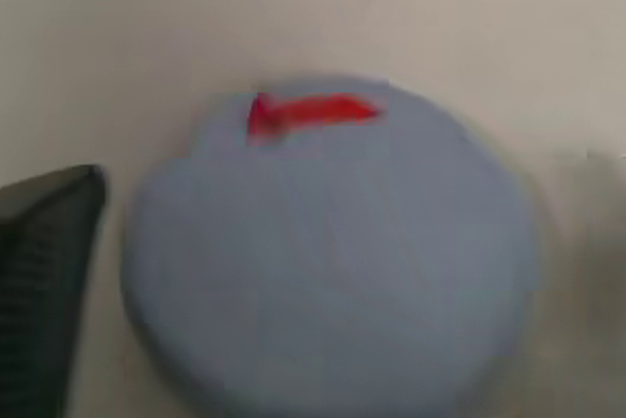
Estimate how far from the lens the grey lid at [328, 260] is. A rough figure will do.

9 cm

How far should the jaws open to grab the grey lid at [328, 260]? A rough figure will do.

5 cm

